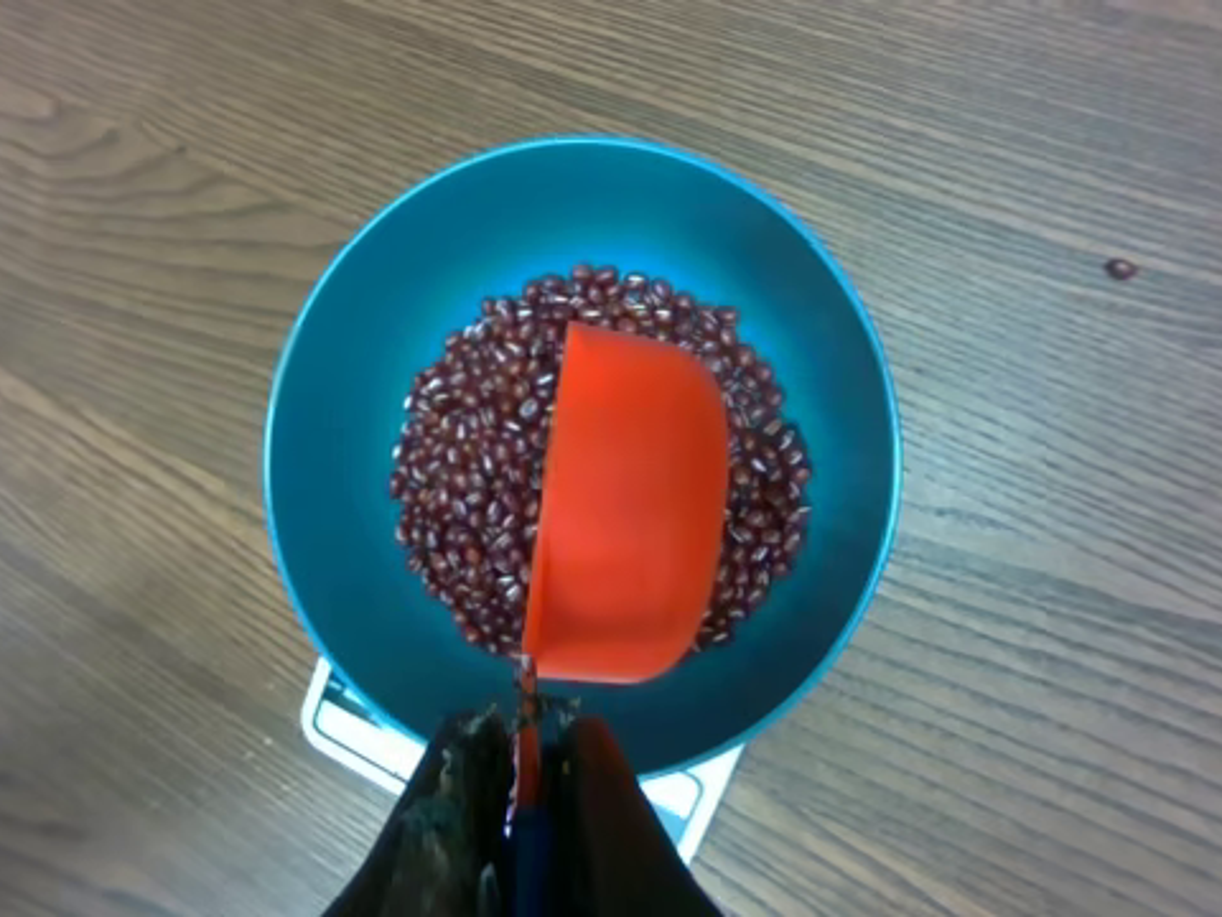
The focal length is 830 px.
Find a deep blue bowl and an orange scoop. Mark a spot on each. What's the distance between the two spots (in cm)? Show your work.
Deep blue bowl: at (553, 202), depth ≈ 24.1 cm
Orange scoop: at (635, 485), depth ≈ 11.5 cm
Gap across the image ≈ 7.9 cm
Depth gap = 24.1 − 11.5 = 12.6 cm
Total distance = √(gap across the image² + depth gap²) = √(7.9² + 12.6²) = 14.9 cm
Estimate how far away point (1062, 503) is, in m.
0.274
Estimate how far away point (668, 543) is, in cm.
11.6
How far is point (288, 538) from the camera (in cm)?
23.1
